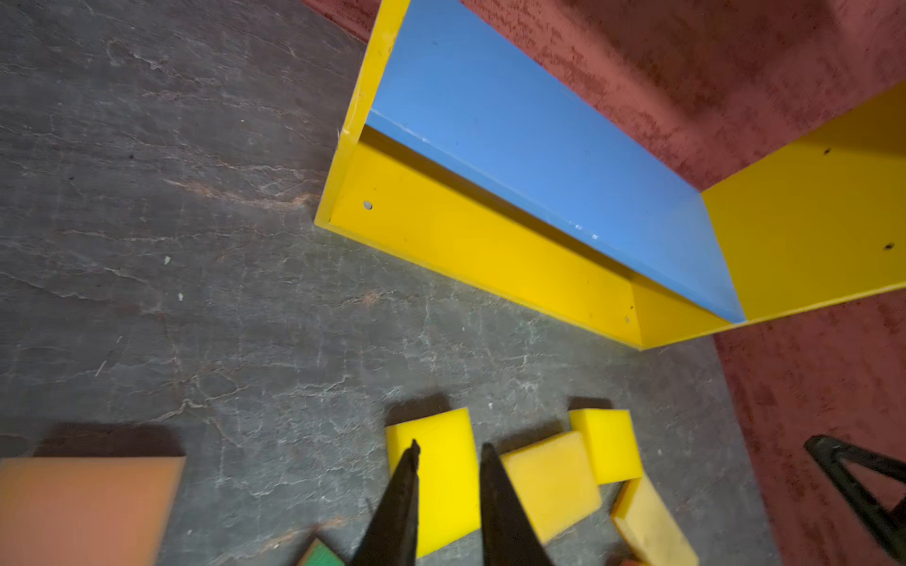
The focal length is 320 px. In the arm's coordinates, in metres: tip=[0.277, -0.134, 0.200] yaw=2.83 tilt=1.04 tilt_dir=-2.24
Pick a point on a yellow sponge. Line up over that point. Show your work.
Yellow sponge: at (443, 470)
Going straight down, the gripper lands at: (315, 460)
Gap right in the image ≈ 0.094 m
Gap up in the image ≈ -0.008 m
Image right, in the arm's axes = (cos(yaw), sin(yaw)) = (cos(2.83), sin(2.83)) = (-0.952, 0.307)
Image up, in the arm's axes = (-sin(yaw), cos(yaw)) = (-0.307, -0.952)
Move = gap right × image right + gap up × image up = 0.094 × (-0.952, 0.307) + (-0.008) × (-0.307, -0.952) = (-0.087, 0.036) m
Target = tip + move = (0.277, -0.134) + (-0.087, 0.036) = (0.190, -0.098) m
Length of the move = √((-0.087)² + 0.036²) = 0.094 m
Lined up before moving (within 0.02 m)? 0.094 ≥ 0.02, so no
